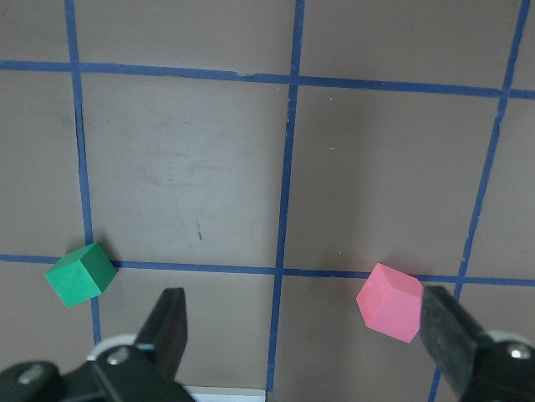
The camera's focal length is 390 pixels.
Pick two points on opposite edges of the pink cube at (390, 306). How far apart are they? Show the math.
Real size ≈ 8.3 cm
Edge pixels: (380, 332), (404, 273)
Size in pixels = √((404 - 380)² + (332 - 273)²) = 64 px
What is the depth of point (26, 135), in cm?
44.7
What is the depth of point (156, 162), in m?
0.460
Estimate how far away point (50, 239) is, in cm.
48.9
